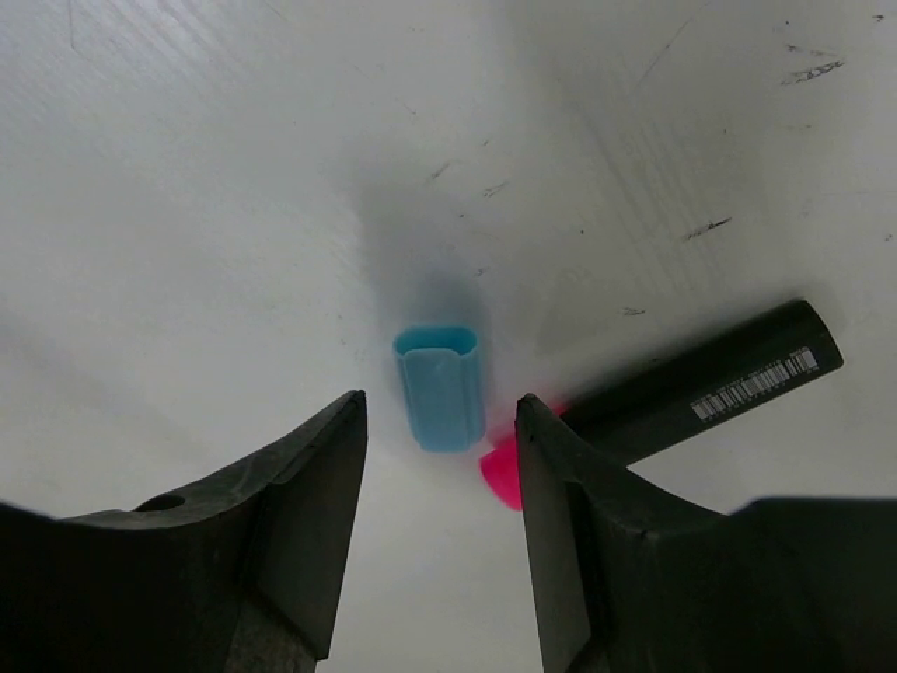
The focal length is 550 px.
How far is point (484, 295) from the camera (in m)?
0.145
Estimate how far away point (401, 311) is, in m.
0.150
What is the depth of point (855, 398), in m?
0.164
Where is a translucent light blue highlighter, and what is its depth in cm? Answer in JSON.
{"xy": [440, 368], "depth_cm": 14.2}
